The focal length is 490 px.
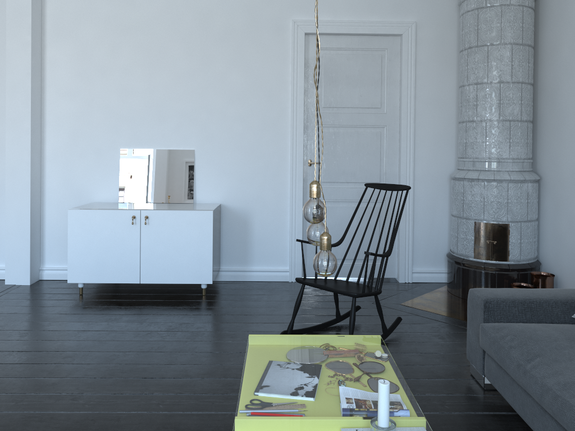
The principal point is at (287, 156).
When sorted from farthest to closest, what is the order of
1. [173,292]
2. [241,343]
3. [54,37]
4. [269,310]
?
[54,37], [173,292], [269,310], [241,343]

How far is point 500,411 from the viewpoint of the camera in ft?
7.77

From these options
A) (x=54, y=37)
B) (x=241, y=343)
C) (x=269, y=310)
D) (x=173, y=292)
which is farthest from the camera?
(x=54, y=37)

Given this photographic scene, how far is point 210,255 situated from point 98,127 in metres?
1.67

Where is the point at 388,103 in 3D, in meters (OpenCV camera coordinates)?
(0.97, -0.51, 4.74)

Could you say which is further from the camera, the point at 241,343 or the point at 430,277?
the point at 430,277

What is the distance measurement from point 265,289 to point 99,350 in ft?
5.52

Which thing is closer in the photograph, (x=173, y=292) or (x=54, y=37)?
(x=173, y=292)

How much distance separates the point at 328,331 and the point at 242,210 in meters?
1.62

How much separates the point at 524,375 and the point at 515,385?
0.58ft

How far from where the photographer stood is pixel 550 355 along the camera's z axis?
2125mm

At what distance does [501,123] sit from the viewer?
4067 mm

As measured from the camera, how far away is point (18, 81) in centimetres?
444

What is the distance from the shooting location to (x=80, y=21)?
4639mm

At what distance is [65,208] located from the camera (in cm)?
466

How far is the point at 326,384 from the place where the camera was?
31.0 feet

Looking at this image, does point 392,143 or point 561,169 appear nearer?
point 561,169

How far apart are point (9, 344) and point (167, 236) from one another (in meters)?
1.35

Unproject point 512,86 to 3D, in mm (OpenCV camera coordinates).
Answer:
(1845, -573, 4055)

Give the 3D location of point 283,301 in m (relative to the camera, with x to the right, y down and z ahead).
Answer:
(-0.03, 1.19, 4.06)

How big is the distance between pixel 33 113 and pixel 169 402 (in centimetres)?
314

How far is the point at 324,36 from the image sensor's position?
4725 mm

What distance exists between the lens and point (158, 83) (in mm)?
4654
